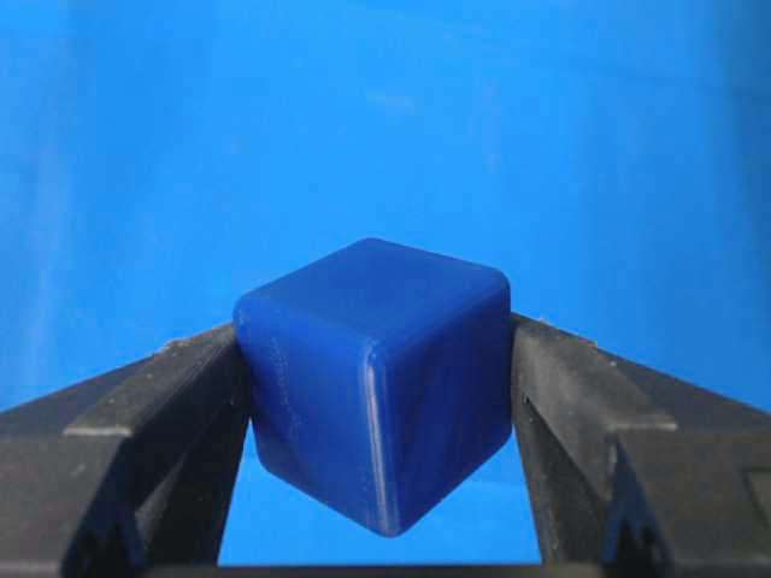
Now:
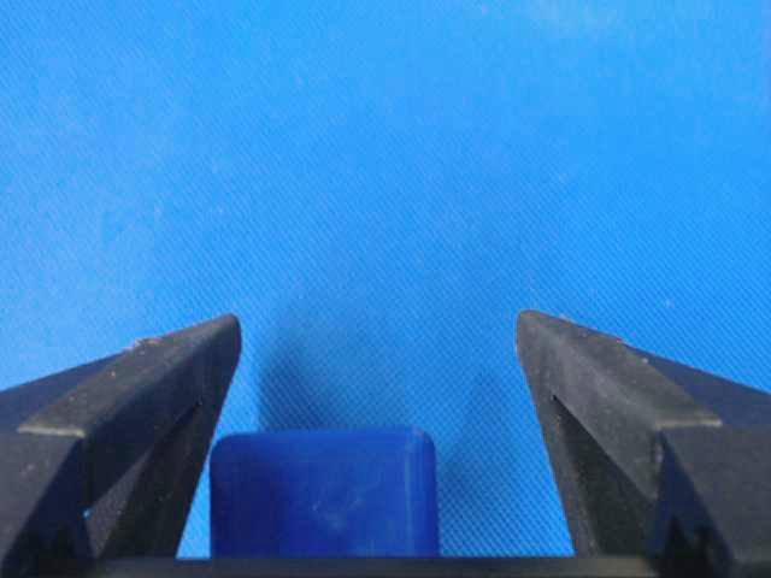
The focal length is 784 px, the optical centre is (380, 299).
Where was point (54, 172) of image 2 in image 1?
[148, 130]
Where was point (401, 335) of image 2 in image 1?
[298, 206]
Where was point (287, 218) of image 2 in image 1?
[250, 156]
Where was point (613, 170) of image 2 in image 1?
[393, 147]
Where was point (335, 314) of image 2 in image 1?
[270, 196]
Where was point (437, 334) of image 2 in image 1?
[314, 207]
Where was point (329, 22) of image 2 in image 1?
[271, 78]
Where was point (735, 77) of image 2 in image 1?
[448, 114]
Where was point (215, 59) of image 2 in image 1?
[220, 89]
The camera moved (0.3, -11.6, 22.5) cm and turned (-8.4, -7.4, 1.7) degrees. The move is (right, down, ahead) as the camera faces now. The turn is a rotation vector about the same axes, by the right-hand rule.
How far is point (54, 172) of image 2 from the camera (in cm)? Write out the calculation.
Match in image 1: (148, 130)
Lens distortion: small
Corrected for the turn = (148, 130) rotated by (8.4, 7.4, -1.7) degrees = (241, 18)
Parallax in x = 241 - 54 = 187 px
Pixels from centre = 241 - 380 = -139 px
Depth = (focal length * move right - pixels from centre * move ahead) / parallax = (784 * 0.3 - (-139) * 22.5) / 187 = (235.2 - (-3127.5)) / 187 = 3362.7 / 187 = 18.0 cm
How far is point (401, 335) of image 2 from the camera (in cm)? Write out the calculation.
Match in image 1: (298, 206)
Lens distortion: small
Corrected for the turn = (298, 206) rotated by (8.4, 7.4, -1.7) degrees = (394, 88)
Parallax in y = 88 - 335 = -247 px
Pixels from centre = 88 - 299 = -211 px
Depth = (focal length * move down - pixels from centre * move ahead) / parallax = (784 * (-11.6) - (-211) * 22.5) / (-247) = (-9094.4 - (-4747.5)) / (-247) = -4346.9 / (-247) = 17.6 cm
